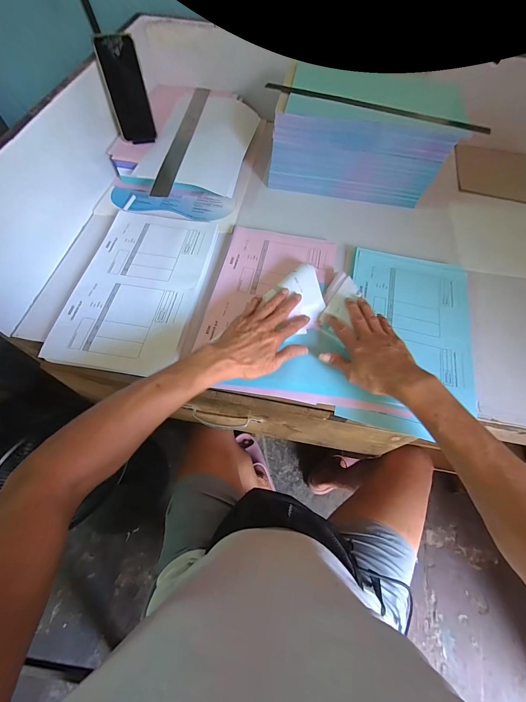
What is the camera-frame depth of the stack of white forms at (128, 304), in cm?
55.4
